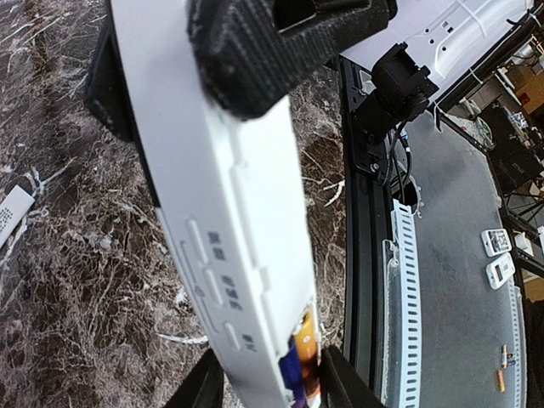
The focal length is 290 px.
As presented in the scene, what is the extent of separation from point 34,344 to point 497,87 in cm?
456.4

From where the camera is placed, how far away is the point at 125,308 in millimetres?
211

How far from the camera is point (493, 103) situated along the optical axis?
269.4 cm

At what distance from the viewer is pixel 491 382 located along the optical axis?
1.059 ft

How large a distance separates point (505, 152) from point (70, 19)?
3.657 metres

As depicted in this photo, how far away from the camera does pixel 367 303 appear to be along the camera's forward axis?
0.304 m

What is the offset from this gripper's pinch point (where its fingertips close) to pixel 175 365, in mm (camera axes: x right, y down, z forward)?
(-75, 77, 114)

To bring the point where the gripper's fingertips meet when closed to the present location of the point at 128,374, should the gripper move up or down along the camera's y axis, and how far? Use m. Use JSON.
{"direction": "down", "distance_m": 0.081}

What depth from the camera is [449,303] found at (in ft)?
1.162

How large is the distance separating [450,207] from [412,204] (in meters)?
0.120

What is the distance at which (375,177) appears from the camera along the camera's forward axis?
39.8 cm

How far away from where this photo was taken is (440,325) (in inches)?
12.96

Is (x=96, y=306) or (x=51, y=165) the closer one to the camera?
(x=96, y=306)

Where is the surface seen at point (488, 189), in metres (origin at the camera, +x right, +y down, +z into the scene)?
(0.562, -0.038, 0.584)

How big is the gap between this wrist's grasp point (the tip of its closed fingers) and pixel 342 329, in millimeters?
215

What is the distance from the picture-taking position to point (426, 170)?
47.5 cm

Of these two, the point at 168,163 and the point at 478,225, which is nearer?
the point at 168,163

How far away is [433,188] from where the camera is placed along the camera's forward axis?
18.09 inches

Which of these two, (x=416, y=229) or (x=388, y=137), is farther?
(x=388, y=137)

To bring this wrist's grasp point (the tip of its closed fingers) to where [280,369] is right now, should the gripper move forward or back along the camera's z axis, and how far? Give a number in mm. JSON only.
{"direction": "back", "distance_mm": 25}

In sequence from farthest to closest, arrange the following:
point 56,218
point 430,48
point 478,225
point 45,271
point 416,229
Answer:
point 478,225
point 416,229
point 430,48
point 56,218
point 45,271

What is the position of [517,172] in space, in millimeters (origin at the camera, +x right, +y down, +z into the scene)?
(2733, -357, 2319)

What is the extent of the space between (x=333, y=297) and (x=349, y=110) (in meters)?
0.301

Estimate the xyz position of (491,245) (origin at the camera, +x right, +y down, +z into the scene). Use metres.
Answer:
(0.451, 0.080, 0.454)

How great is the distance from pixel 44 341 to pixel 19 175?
0.158m

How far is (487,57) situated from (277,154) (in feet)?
2.251

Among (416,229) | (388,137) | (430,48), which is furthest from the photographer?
(388,137)
